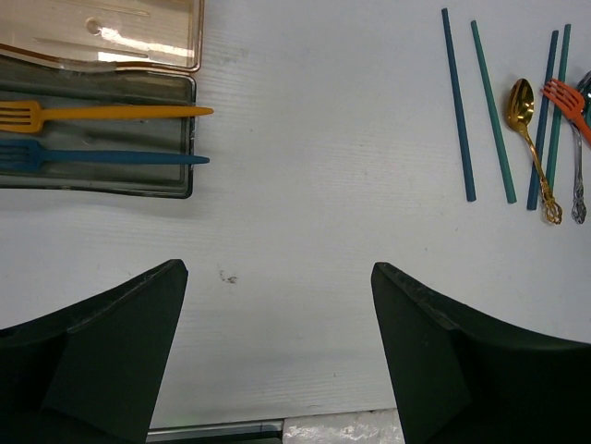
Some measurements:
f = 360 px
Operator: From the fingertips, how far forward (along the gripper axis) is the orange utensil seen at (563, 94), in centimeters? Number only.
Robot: 26.1
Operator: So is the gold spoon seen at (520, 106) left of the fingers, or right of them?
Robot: right
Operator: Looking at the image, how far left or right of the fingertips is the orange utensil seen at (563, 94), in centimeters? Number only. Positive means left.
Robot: -28.7
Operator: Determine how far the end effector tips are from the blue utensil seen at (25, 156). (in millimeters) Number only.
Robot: 227
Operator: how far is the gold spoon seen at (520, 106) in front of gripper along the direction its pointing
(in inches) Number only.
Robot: 9.3
